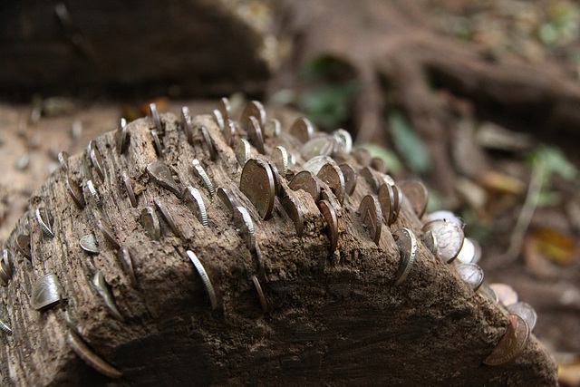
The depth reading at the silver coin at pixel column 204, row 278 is 28.2 centimetres.
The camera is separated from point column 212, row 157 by 33.3 centimetres.
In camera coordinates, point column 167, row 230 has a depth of 29.1 centimetres.
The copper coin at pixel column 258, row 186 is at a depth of 29.9 centimetres.
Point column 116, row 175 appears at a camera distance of 32.7 centimetres.
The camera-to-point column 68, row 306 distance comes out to 28.6 centimetres.
